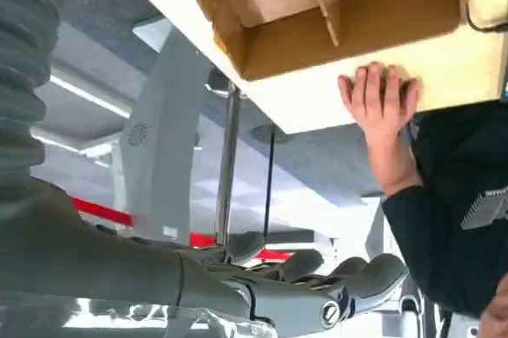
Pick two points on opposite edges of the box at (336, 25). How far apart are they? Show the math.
True size ~ 20.2 cm
Edges: (213, 25), (458, 25)
Apparent size = 458 - 213 = 245 px
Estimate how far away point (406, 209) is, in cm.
83.2
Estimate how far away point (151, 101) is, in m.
1.451
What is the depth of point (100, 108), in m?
2.297
